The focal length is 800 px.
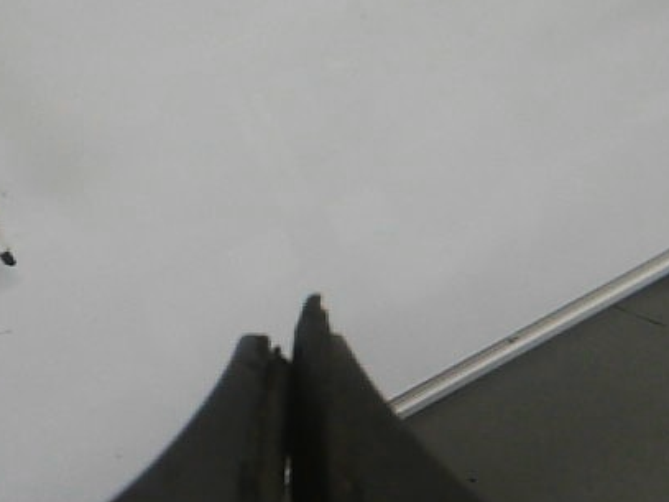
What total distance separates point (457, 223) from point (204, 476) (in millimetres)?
397

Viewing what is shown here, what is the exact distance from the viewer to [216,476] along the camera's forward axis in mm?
80

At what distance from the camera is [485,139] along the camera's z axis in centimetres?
45.0

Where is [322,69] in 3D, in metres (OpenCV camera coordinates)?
(-0.006, -0.089, 0.393)

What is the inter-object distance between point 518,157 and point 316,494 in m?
0.393

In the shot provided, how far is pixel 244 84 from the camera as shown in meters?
0.380

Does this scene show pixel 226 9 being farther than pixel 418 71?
No

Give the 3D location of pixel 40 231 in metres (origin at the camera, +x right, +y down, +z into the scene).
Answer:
(-0.136, -0.009, 0.367)

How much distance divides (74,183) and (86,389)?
0.112 meters

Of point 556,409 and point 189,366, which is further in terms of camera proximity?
point 556,409

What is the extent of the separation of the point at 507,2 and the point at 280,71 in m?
0.127

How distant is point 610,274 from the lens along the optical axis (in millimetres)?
537

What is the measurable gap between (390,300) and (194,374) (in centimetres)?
11.9

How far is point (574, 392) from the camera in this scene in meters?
1.265

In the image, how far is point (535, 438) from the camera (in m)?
1.235

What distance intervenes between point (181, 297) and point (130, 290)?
0.089ft

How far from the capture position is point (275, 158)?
1.320ft

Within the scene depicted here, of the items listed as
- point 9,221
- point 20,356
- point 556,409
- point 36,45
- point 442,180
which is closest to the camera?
point 36,45

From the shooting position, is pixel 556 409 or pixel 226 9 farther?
pixel 556 409

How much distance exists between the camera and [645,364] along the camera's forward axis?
128.5 centimetres

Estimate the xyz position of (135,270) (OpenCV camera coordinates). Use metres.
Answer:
(-0.098, 0.010, 0.395)

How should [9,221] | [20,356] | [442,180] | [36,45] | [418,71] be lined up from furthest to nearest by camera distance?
[442,180]
[418,71]
[20,356]
[9,221]
[36,45]

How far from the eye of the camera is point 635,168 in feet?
1.655
